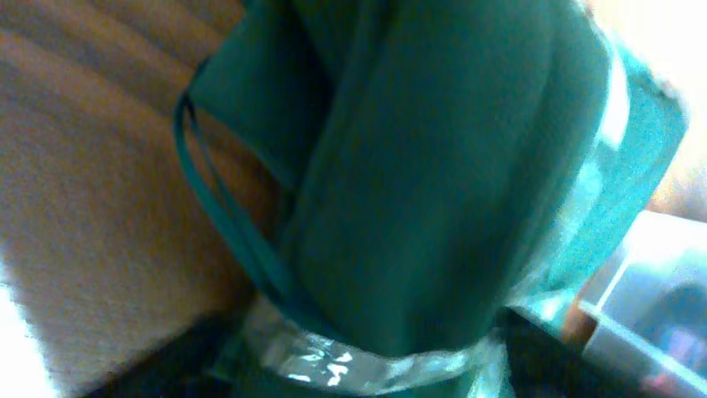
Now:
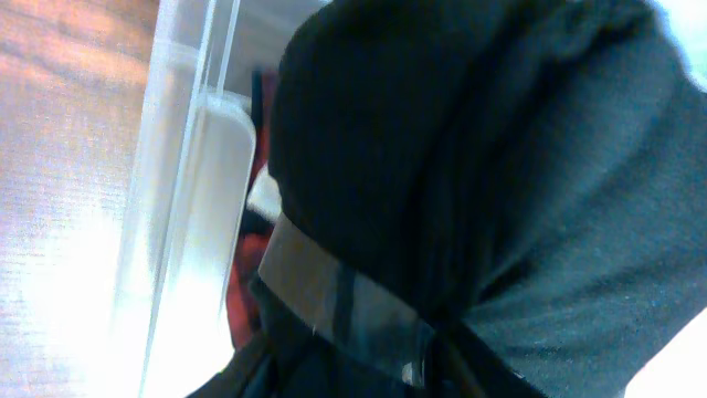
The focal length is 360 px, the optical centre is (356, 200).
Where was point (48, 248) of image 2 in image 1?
out of view
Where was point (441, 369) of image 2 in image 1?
on the gripper
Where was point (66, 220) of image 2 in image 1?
out of view
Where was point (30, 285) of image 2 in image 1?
out of view
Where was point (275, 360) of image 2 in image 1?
on the gripper
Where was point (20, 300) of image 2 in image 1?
out of view
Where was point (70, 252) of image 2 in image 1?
out of view
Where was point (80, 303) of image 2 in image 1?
out of view
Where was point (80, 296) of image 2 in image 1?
out of view
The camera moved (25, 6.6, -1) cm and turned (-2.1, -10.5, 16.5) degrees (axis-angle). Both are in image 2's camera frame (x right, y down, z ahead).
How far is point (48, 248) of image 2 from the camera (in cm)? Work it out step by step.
In image 1: out of view, so can't triangulate
Depth by eye ≈ 17.8 cm
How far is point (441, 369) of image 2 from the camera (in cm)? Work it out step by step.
In image 1: it moves with the camera, so can't triangulate
Depth by eye ≈ 7.9 cm
